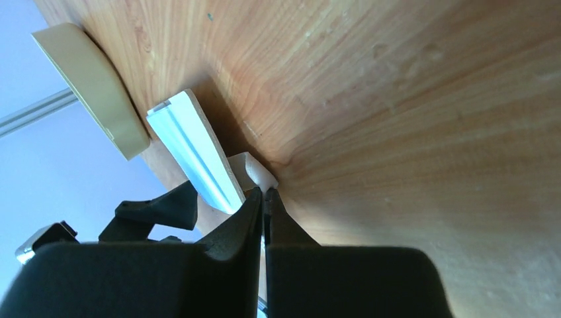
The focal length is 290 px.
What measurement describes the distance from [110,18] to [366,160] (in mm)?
222

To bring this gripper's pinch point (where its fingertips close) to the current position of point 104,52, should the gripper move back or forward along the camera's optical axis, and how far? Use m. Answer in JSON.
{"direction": "forward", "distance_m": 0.151}

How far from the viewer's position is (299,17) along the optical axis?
0.246 feet

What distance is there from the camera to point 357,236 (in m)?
0.122

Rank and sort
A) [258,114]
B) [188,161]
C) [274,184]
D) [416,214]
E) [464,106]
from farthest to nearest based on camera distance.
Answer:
[188,161] → [274,184] → [258,114] → [416,214] → [464,106]

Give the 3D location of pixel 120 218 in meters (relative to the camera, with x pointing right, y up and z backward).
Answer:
(-0.200, -0.077, -0.359)

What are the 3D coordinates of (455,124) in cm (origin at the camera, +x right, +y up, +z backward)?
(3.8, 0.7, -6.0)

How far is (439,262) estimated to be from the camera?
0.299ft

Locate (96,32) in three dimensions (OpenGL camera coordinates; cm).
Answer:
(-17.6, 12.2, -27.4)

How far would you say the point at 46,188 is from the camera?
73.3 centimetres

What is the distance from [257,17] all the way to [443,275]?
0.102 m

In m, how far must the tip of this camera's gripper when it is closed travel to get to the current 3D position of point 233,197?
0.025

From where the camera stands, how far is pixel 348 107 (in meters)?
0.081

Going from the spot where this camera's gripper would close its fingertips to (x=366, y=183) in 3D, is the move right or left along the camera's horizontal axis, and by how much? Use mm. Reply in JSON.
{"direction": "right", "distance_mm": 36}

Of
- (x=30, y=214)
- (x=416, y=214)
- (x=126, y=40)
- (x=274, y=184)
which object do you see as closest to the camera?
(x=416, y=214)

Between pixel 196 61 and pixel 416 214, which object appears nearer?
pixel 416 214

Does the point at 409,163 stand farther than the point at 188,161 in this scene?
No

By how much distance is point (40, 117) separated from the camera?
75.4 cm

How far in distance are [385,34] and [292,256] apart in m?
0.051

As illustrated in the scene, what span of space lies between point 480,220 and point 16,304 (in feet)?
0.286

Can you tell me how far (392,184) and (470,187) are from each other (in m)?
0.022

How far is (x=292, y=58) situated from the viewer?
3.41 inches

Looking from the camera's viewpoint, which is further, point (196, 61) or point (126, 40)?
point (126, 40)

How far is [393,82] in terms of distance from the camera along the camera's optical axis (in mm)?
66

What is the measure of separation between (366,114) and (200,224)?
0.632 m

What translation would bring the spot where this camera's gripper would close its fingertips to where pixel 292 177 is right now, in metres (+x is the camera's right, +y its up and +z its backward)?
(0.013, 0.010, 0.012)

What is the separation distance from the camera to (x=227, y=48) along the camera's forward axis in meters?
0.112
